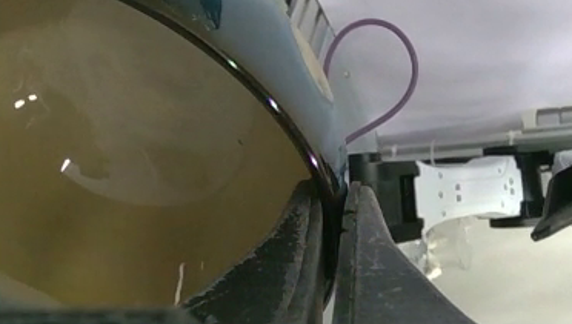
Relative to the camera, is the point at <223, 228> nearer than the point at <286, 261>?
no
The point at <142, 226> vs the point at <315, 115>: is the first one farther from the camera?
yes
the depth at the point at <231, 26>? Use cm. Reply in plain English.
It's 11.9 centimeters away.
